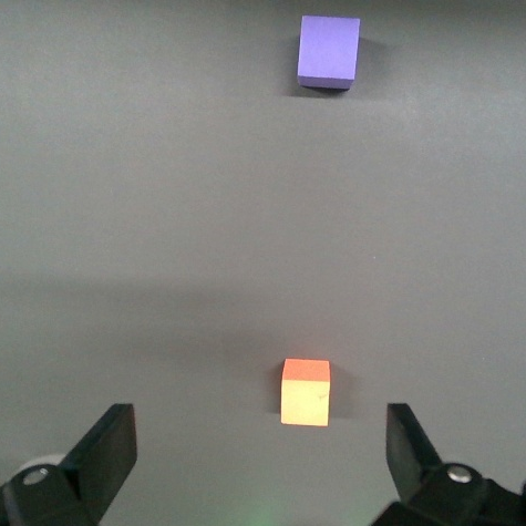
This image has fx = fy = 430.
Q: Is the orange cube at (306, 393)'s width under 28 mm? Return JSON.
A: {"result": false}
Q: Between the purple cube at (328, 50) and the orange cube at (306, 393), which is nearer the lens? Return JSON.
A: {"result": "purple cube"}
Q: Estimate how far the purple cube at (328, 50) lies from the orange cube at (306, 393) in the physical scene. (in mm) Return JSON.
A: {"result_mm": 401}
